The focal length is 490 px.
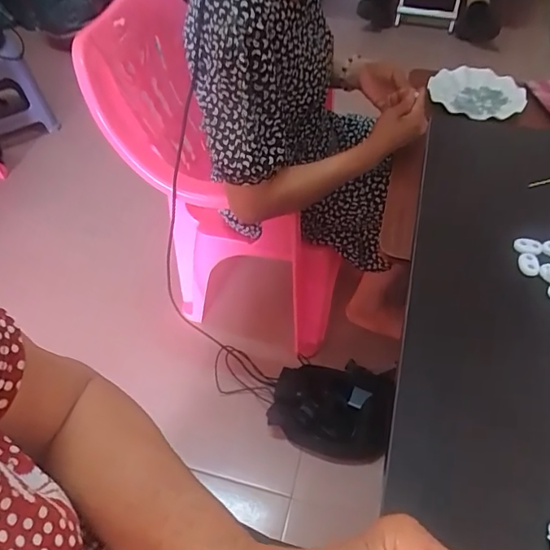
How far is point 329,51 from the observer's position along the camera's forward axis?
3.006 feet

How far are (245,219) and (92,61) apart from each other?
373mm

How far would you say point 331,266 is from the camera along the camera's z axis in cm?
103.2

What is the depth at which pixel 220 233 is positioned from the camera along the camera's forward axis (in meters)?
1.078

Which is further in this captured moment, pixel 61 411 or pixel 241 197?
pixel 241 197

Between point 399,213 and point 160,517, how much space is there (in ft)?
2.614

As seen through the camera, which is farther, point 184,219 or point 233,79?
point 184,219

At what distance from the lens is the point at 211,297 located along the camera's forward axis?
1.225 meters

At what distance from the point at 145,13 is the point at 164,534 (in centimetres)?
110.9

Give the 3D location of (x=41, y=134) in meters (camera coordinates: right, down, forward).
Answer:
(-0.949, -0.570, 1.991)

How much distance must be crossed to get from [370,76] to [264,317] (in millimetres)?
586

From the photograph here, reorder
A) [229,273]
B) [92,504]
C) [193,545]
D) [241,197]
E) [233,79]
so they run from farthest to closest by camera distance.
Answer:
[229,273]
[241,197]
[233,79]
[92,504]
[193,545]

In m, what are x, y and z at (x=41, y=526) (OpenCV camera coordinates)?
(-0.111, 0.119, 0.233)

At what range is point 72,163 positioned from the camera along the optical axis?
6.637 ft

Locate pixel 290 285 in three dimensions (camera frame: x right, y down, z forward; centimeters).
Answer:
(3.4, 2.4, 109.4)

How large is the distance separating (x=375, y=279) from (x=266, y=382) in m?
0.350

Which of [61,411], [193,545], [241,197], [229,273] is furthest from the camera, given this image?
[229,273]

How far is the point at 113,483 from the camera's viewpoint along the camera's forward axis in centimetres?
27.5

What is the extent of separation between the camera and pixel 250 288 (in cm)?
115.1

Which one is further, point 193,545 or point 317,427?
point 317,427

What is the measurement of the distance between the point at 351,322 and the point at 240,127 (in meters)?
0.648

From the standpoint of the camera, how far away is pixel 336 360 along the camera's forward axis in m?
1.233

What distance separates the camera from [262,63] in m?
0.704
